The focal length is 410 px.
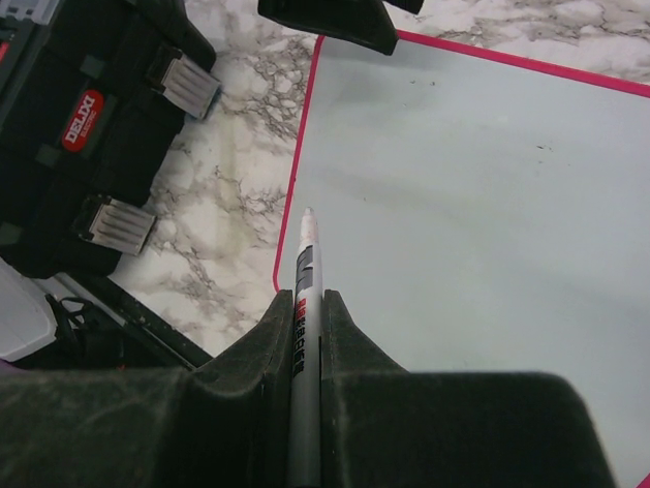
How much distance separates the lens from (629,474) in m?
0.27

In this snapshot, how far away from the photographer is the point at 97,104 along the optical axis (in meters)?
0.50

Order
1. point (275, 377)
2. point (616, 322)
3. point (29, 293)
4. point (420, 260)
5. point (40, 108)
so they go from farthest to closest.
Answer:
point (29, 293) → point (40, 108) → point (420, 260) → point (616, 322) → point (275, 377)

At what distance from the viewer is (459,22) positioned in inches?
18.40

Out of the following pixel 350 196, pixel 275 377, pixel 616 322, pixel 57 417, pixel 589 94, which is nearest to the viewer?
pixel 57 417

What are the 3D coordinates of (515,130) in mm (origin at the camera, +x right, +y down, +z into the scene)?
(124, -74, 261)

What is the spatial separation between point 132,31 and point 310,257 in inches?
19.61

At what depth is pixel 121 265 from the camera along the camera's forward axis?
61.1 cm

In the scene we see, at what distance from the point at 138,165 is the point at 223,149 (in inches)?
4.91

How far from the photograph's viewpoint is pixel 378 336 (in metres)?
0.37

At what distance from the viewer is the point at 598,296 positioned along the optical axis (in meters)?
0.27

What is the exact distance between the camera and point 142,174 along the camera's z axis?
0.59 metres

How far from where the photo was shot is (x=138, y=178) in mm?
592

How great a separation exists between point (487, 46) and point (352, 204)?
0.853 ft

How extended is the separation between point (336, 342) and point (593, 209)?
0.23 m

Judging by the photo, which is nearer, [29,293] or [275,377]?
[275,377]

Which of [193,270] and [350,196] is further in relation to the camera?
[193,270]

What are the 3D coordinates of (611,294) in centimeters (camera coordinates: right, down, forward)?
(18.8, 3.3, 26.1)

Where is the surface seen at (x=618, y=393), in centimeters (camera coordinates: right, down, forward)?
(19.7, 10.0, 26.7)

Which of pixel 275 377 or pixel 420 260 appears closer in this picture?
pixel 275 377

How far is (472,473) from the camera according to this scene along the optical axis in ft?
0.10

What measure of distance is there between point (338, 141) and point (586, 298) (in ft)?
0.72

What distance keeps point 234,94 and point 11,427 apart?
0.62 m
